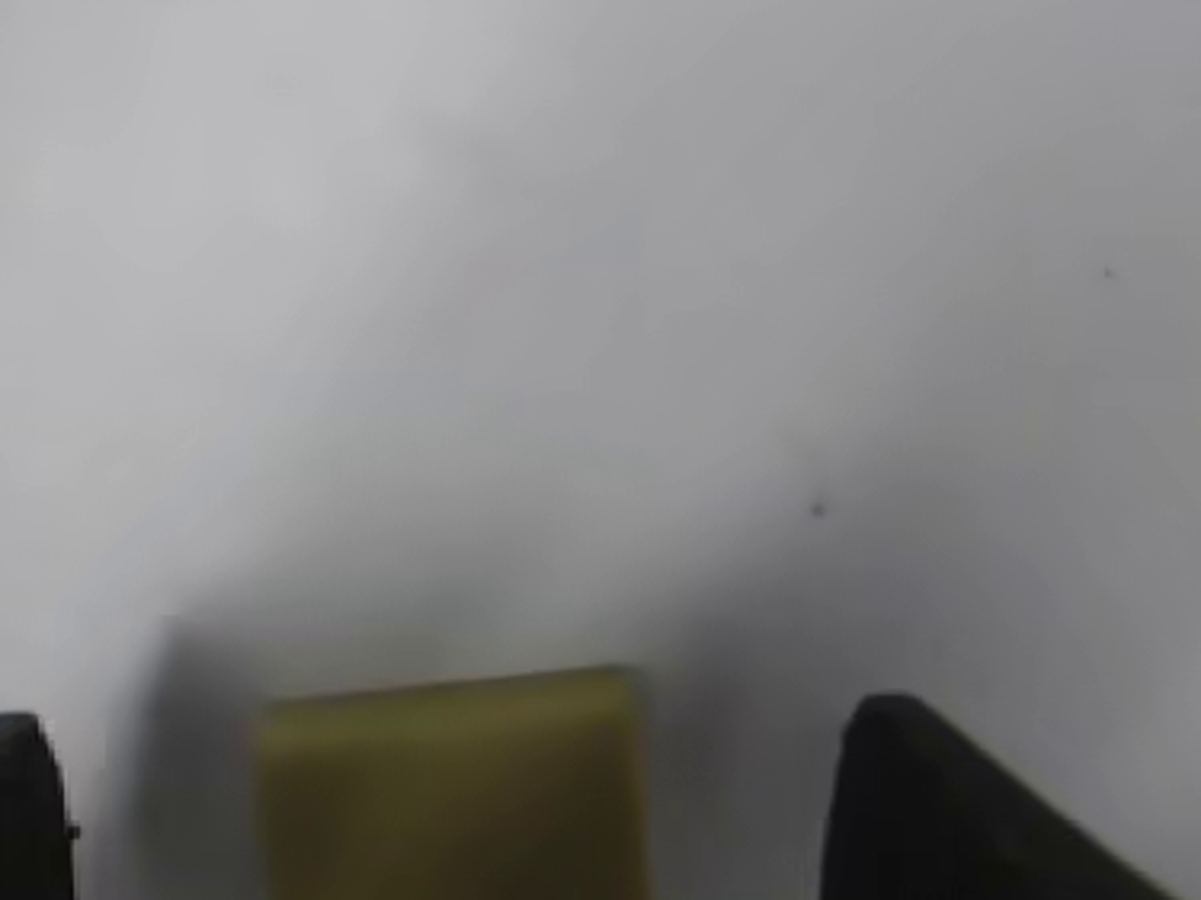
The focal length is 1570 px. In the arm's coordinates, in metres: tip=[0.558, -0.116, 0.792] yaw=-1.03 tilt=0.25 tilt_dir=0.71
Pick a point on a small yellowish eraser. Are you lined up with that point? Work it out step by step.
Small yellowish eraser: at (449, 818)
Where the gripper would land: (457, 817)
Gap right in the image: about -0.001 m
Gap up in the image: about 0.001 m
Image right, in the arm's axes = (cos(yaw), sin(yaw)) = (cos(-1.03), sin(-1.03)) = (0.515, -0.857)
Image up, in the arm's axes = (-sin(yaw), cos(yaw)) = (0.857, 0.515)
Move = gap right * image right + gap up * image up = -0.001 * (0.515, -0.857) + 0.001 * (0.857, 0.515) = (0.000, 0.001) m
New position = tip + move = (0.558, -0.116) + (0.000, 0.001) = (0.558, -0.115) m
Length of the move = sqrt(0.000^2 + 0.001^2) = 0.001 m
Lined up (within 0.02 m)? 0.001 < 0.02, so yes
